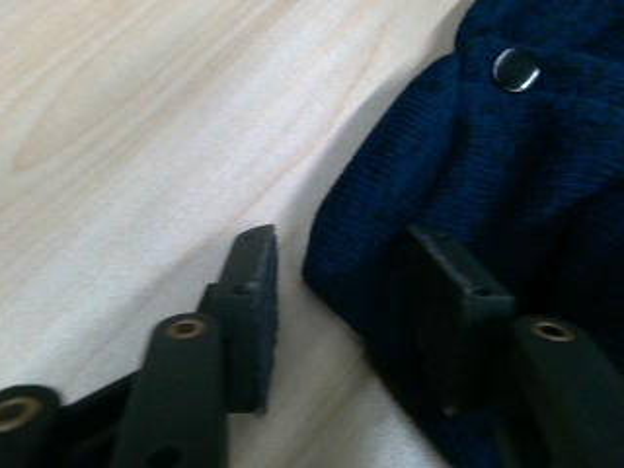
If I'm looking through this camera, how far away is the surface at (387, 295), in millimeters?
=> ~97 mm
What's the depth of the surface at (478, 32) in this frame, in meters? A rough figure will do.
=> ~0.12 m
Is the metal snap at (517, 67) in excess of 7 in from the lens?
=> No
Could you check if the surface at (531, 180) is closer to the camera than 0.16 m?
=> Yes
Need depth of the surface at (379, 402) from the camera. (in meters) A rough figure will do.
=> ~0.11 m
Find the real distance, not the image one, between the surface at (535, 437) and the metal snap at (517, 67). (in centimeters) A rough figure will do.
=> ~8 cm
